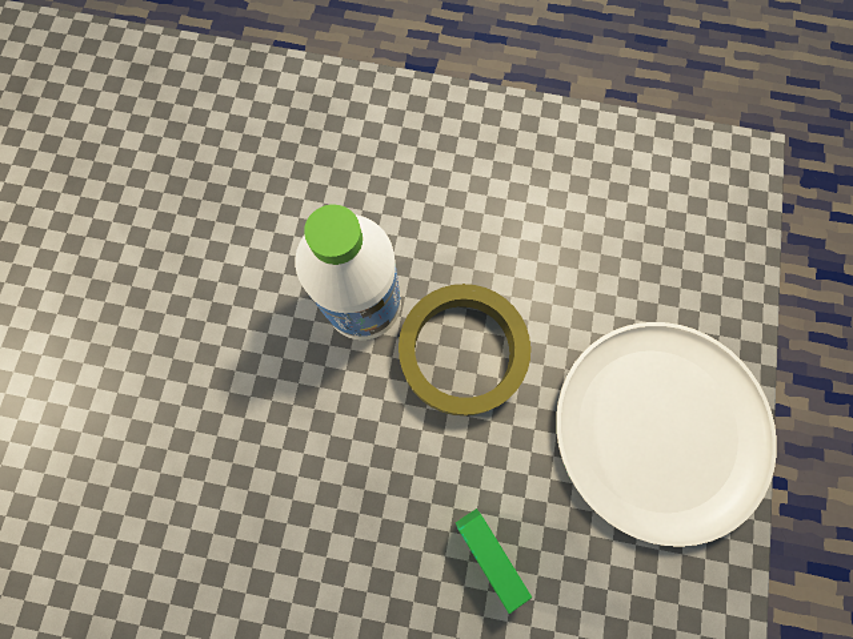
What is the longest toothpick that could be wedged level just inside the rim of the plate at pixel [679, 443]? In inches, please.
6.2

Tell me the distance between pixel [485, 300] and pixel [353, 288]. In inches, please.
5.1

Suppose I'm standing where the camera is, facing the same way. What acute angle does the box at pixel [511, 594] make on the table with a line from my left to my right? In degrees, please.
58

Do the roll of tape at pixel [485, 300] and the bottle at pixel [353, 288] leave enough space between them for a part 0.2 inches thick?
Yes.

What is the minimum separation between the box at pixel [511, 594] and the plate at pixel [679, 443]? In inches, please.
2.7

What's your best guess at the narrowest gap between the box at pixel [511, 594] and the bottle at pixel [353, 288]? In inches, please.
6.0

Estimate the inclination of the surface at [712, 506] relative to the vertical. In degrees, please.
73

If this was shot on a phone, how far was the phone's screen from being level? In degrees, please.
13

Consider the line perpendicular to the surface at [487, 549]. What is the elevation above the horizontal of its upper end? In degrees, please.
90

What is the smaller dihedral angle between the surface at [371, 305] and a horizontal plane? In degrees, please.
89

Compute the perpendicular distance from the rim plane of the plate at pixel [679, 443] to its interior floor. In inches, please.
0.5

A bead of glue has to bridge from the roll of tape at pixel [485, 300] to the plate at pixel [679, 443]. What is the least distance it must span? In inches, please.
1.2

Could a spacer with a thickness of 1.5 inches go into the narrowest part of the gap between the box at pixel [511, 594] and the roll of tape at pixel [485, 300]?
Yes.

